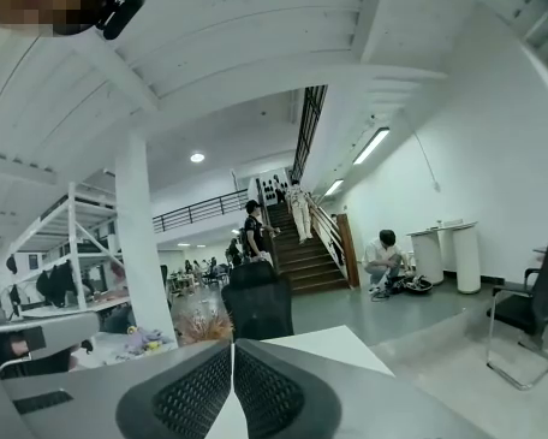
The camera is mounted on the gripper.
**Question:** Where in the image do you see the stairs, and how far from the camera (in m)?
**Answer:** (301, 244), 4.25 m

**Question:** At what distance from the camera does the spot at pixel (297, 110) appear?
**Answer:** About 5.69 m

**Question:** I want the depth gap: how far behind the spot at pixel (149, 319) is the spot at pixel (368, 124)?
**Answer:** About 1.72 m

